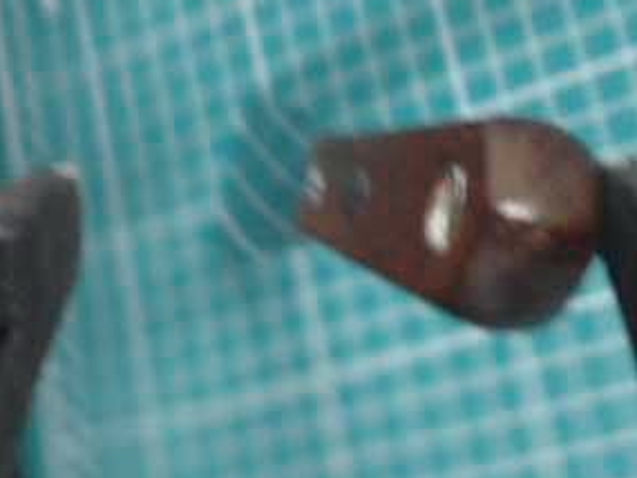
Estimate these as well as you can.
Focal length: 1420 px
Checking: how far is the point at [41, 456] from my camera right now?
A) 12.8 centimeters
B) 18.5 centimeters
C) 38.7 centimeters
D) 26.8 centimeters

C)

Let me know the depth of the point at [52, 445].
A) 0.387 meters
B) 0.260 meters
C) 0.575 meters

A)

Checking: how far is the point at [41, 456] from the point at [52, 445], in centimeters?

0.4 centimeters

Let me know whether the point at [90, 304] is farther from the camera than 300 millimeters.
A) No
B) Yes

B)

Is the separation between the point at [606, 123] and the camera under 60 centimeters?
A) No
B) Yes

B)

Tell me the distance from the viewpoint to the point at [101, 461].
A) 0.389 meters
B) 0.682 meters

A)

